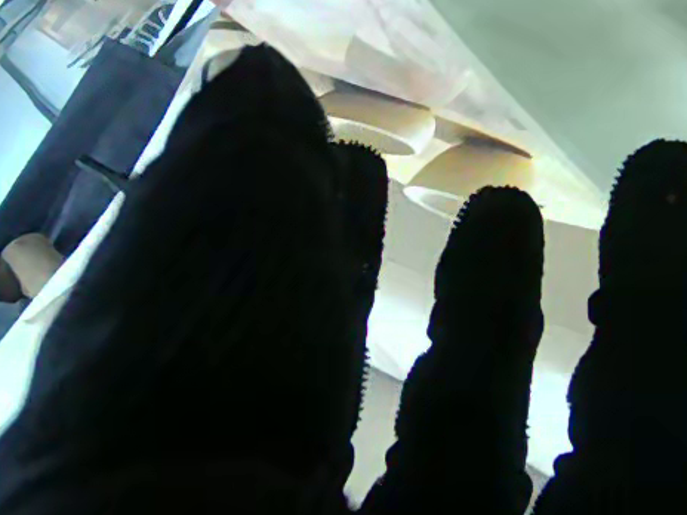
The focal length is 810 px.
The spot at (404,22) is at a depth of 42cm.
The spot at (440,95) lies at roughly 51cm from the camera.
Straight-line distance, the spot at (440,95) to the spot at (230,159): 46cm.
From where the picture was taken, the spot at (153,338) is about 6cm away.
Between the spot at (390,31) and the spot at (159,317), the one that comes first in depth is the spot at (159,317).
